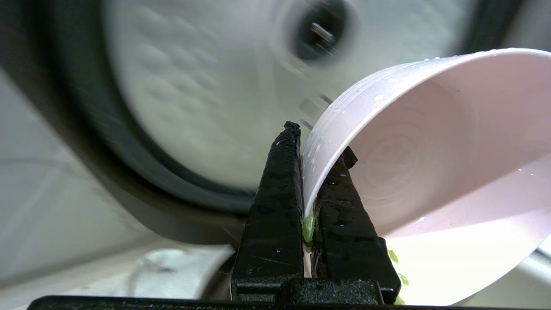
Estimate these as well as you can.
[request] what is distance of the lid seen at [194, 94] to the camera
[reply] Around 15.9 centimeters
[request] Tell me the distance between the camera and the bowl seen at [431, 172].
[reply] Around 16.5 centimeters
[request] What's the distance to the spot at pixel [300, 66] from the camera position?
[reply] Around 17.4 centimeters
